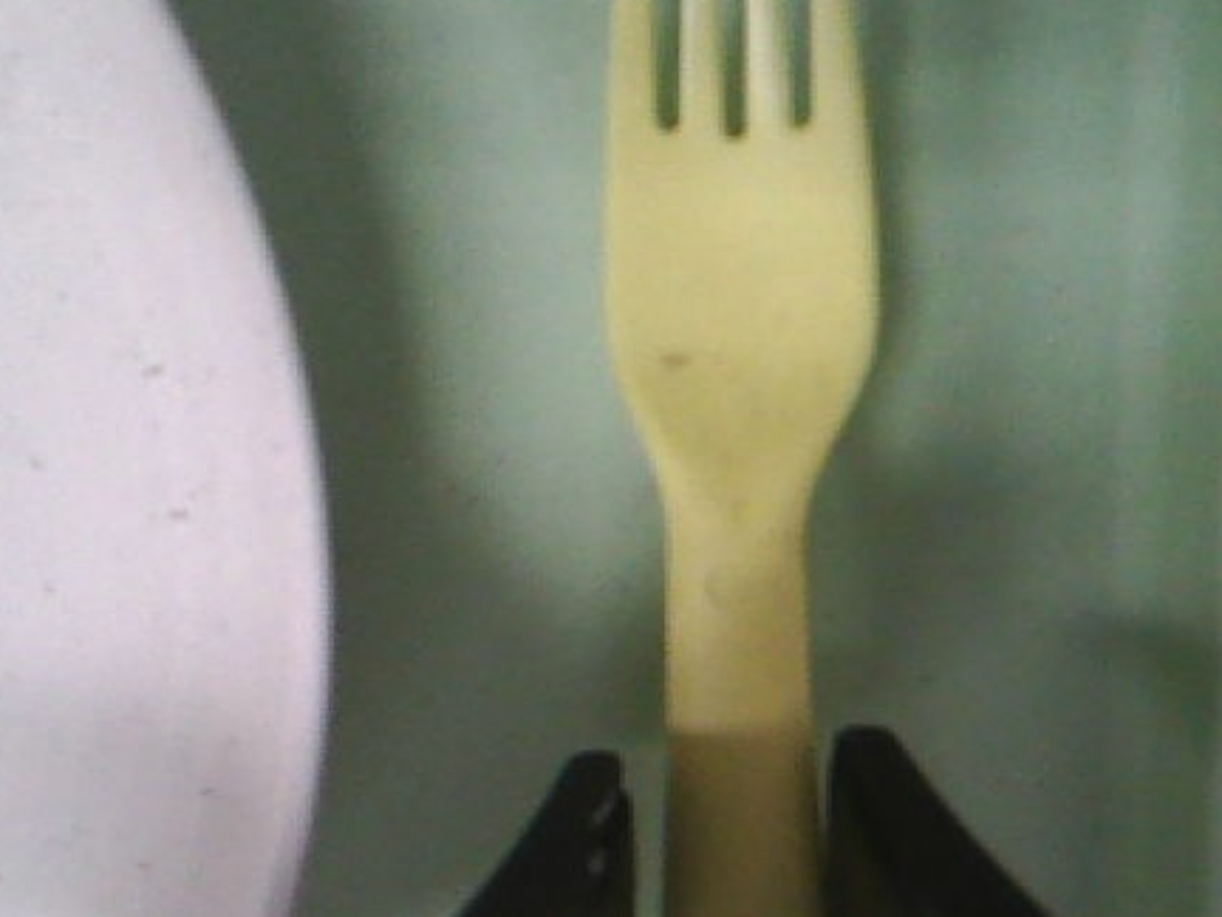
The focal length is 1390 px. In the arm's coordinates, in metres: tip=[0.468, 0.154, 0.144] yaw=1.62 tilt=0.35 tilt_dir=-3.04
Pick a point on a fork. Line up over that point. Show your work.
Fork: at (742, 230)
Where the gripper would land: (754, 850)
Error right in the image: about 0.001 m
Error up in the image: about 0.052 m
Image right, in the arm's axes = (cos(yaw), sin(yaw)) = (cos(1.62), sin(1.62)) = (-0.049, 0.999)
Image up, in the arm's axes = (-sin(yaw), cos(yaw)) = (-0.999, -0.049)
Move = error right * image right + error up * image up = 0.001 * (-0.049, 0.999) + 0.052 * (-0.999, -0.049) = (-0.052, -0.002) m
Target = tip + move = (0.468, 0.154) + (-0.052, -0.002) = (0.416, 0.152) m
Length of the move = sqrt((-0.052)^2 + (-0.002)^2) = 0.052 m
Lined up before moving (within 0.02 m)? 0.052 >= 0.02, so no
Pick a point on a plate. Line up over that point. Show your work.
Plate: at (77, 556)
Where the gripper would land: (754, 850)
Error right in the image: about -0.063 m
Error up in the image: about 0.025 m
Image right, in the arm's axes = (cos(yaw), sin(yaw)) = (cos(1.62), sin(1.62)) = (-0.049, 0.999)
Image up, in the arm's axes = (-sin(yaw), cos(yaw)) = (-0.999, -0.049)
Move = error right * image right + error up * image up = -0.063 * (-0.049, 0.999) + 0.025 * (-0.999, -0.049) = (-0.022, -0.064) m
Target = tip + move = (0.468, 0.154) + (-0.022, -0.064) = (0.446, 0.090) m
Length of the move = sqrt((-0.022)^2 + (-0.064)^2) = 0.068 m
Lined up before moving (within 0.02 m)? 0.068 >= 0.02, so no
